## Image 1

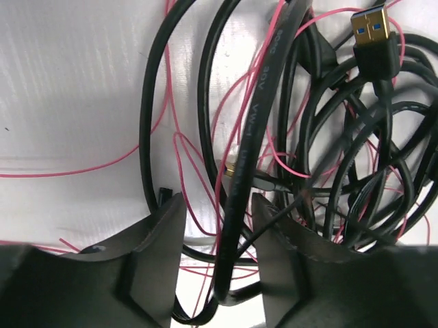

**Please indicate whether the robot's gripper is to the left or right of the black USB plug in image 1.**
Left.

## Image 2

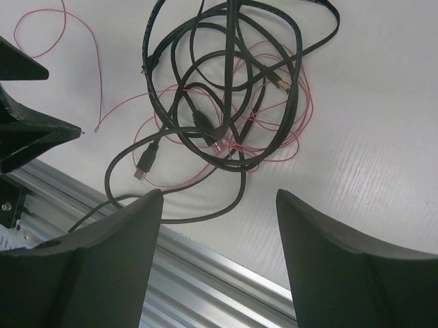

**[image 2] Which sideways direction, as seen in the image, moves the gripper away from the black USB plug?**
Right.

